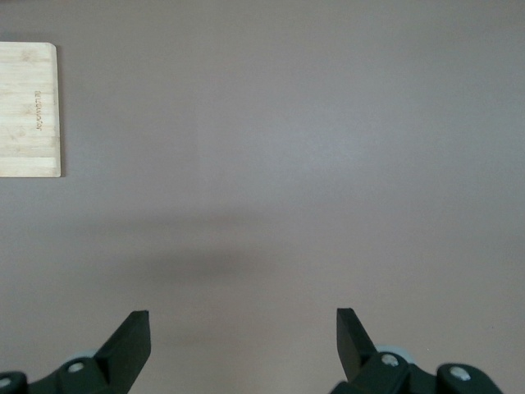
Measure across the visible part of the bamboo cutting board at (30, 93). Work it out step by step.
Real span ≈ 23.9 cm
Opposite edges: (30, 43), (30, 176)
Span in pixels = 176 - 43 = 133 px
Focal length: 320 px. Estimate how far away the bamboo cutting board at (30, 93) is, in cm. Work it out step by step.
Distance = focal length · real span / span in pixels = 320 · 23.9 / 133 = 57.5 cm
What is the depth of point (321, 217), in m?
0.600
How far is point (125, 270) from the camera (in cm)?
60.8
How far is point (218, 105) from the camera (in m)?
0.586
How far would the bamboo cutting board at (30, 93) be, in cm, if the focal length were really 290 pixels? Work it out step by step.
Distance = focal length · real span / span in pixels = 290 · 23.9 / 133 = 52.1 cm
